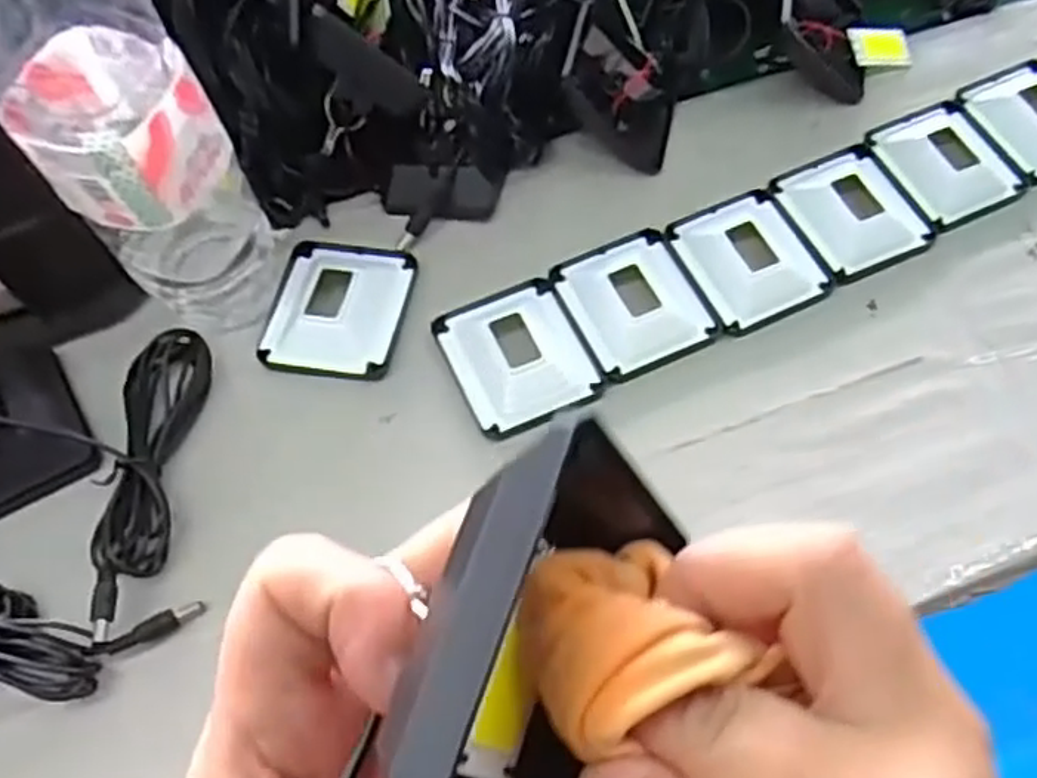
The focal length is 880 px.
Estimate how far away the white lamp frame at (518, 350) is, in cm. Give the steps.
Edge pixels: (487, 298), (547, 420)
Actual span ≈ 7.0 cm
Span in the image = √((547 − 487)² + (420 − 298)²) = 136 px
Depth = focal length × actual span ÷ span in the image = 880 × 7.0 ÷ 136 = 45.3 cm
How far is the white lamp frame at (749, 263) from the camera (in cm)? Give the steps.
Edge pixels: (712, 208), (783, 316)
Actual span ≈ 7.0 cm
Span in the image = √((783 − 712)² + (316 − 208)²) = 129 px
Depth = focal length × actual span ÷ span in the image = 880 × 7.0 ÷ 129 = 47.8 cm
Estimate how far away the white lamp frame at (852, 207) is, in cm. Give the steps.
Edge pixels: (813, 162), (890, 263)
Actual span ≈ 7.1 cm
Span in the image = √((890 − 813)² + (263 − 162)²) = 127 px
Depth = focal length × actual span ÷ span in the image = 880 × 7.1 ÷ 127 = 49.2 cm
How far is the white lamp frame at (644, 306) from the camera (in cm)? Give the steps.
Edge pixels: (603, 248), (666, 361)
Actual span ≈ 6.8 cm
Span in the image = √((666 − 603)² + (361 − 248)²) = 129 px
Depth = focal length × actual span ÷ span in the image = 880 × 6.8 ÷ 129 = 46.4 cm
